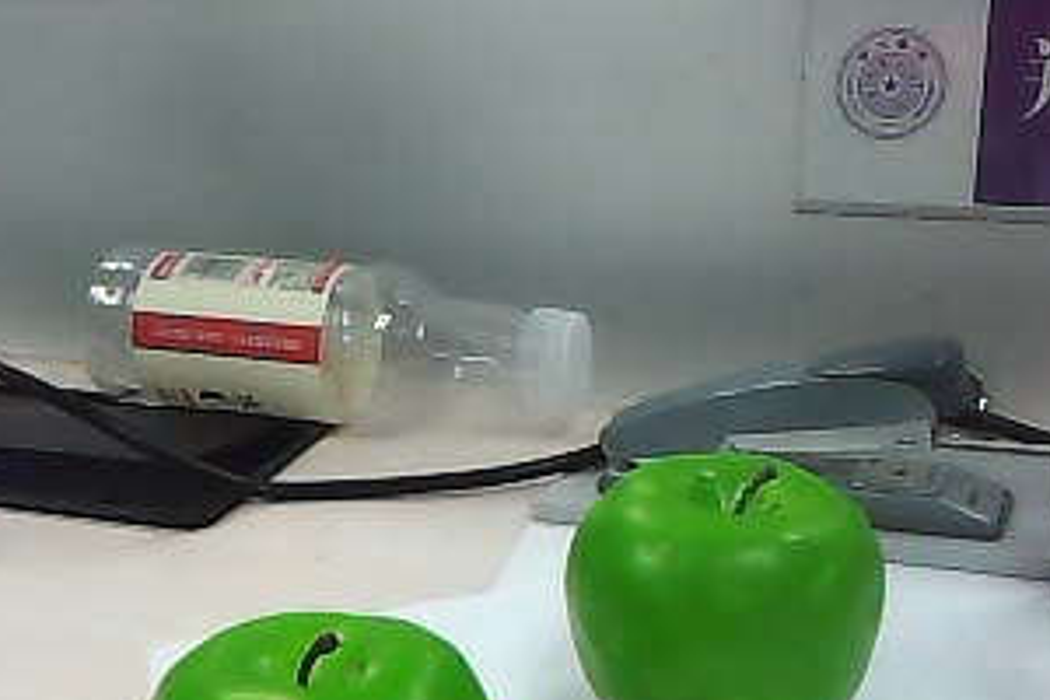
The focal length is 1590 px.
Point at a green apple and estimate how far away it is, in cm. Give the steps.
Position in the image: (726, 575)
Edge pixels: (568, 607), (880, 607)
Size in the image = 880 − 568 = 312 px
Physical size ≈ 7.6 cm
Depth = focal length × physical size / size in the image = 1590 × 7.6 / 312 = 38.7 cm
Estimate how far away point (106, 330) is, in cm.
64.7
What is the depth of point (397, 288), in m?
0.622
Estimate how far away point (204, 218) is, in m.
0.689
